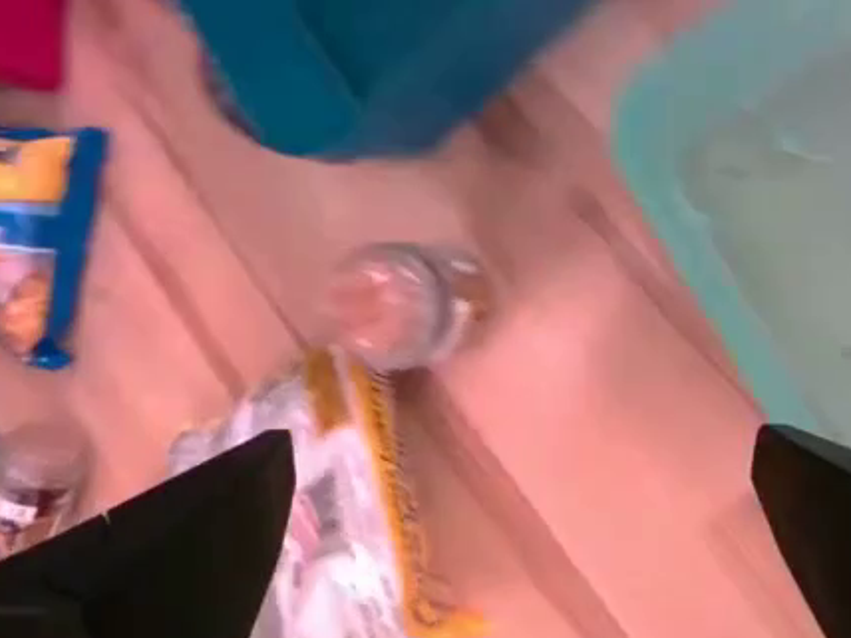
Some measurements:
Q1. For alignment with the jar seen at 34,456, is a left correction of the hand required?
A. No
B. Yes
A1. B

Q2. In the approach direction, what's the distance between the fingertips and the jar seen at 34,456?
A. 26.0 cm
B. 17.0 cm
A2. B

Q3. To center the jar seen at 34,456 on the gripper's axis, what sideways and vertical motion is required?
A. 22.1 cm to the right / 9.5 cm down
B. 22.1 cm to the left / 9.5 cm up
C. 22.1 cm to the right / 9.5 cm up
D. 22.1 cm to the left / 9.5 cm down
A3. D

